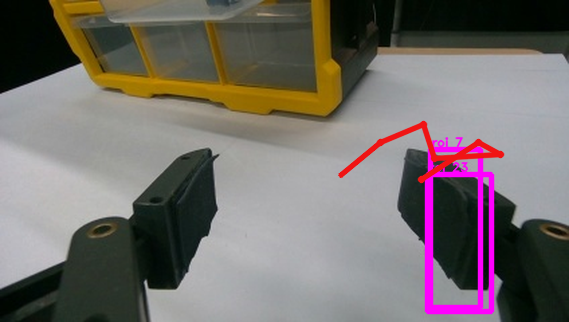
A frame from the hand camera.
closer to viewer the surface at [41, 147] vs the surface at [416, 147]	The surface at [416, 147]
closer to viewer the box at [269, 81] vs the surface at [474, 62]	The box at [269, 81]
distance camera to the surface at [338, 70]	25 cm
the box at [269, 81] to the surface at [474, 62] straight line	25 cm
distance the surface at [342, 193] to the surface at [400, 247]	5 cm
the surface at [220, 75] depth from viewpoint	32 cm
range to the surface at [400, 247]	16 cm
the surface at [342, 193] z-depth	20 cm
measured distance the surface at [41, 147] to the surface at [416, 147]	38 cm
